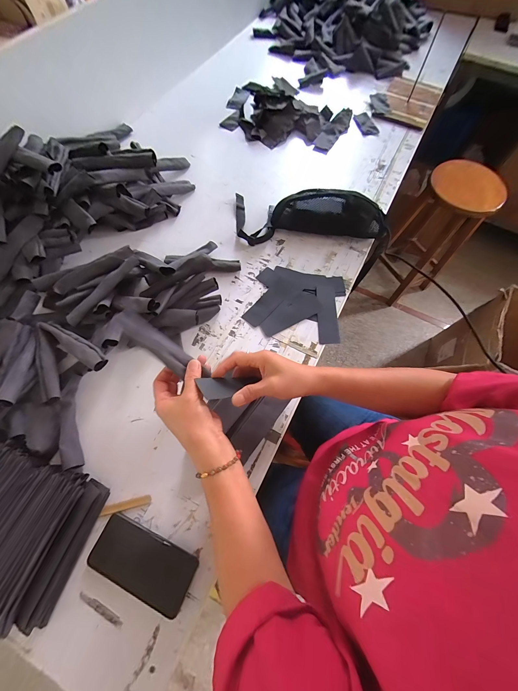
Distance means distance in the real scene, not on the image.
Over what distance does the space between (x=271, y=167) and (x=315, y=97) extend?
367 millimetres

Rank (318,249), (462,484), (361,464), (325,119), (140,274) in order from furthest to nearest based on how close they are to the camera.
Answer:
(325,119) > (318,249) > (140,274) > (361,464) > (462,484)

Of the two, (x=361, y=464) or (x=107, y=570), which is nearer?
(x=361, y=464)

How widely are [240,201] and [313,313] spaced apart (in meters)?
0.39

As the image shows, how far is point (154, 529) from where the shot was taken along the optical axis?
434 millimetres

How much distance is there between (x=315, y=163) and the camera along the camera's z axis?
2.801 ft

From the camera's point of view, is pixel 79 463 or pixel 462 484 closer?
pixel 462 484

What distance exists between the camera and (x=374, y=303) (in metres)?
1.55

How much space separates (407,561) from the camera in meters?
0.20

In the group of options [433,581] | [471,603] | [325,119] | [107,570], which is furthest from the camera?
[325,119]

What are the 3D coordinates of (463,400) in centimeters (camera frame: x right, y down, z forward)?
(26.4, 7.1, 33.4)

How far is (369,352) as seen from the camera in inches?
55.88

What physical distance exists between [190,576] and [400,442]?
388 mm

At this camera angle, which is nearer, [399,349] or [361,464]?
[361,464]

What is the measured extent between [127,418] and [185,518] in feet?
0.69

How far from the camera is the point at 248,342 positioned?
57.5cm

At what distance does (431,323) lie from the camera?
1501 mm

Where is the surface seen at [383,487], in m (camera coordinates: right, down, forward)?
(0.126, 0.144, 0.262)

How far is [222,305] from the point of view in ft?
1.99

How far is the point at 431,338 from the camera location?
143.4 centimetres

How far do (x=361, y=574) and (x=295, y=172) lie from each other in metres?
1.01

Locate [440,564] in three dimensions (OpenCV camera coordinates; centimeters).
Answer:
(13.0, 15.7, 18.5)

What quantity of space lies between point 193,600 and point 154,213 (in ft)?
2.67
